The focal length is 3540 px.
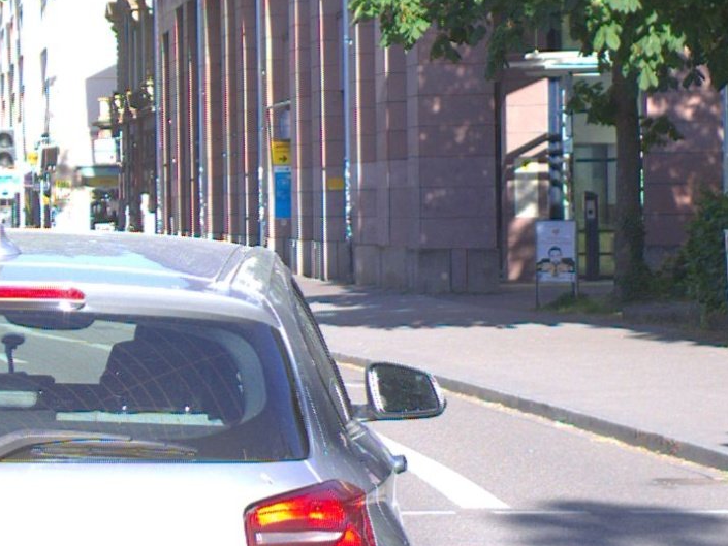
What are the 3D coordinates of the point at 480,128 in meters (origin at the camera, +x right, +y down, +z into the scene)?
(1.91, -2.35, 58.15)

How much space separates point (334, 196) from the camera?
74.9m

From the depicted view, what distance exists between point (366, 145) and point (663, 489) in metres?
52.0

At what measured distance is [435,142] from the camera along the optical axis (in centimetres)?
6189

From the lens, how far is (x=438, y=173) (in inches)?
2438

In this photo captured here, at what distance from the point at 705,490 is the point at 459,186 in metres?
38.9

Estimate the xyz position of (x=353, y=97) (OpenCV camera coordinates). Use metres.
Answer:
(-0.20, -3.51, 71.11)

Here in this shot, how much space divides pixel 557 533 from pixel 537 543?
0.61m

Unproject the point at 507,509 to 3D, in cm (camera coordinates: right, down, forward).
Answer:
(72, 119, 1794)

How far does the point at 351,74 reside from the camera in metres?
71.0

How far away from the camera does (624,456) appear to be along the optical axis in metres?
22.3

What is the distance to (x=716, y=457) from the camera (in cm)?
2186

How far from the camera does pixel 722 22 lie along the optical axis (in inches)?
1465

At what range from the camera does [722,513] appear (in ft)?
58.7

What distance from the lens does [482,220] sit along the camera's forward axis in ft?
191
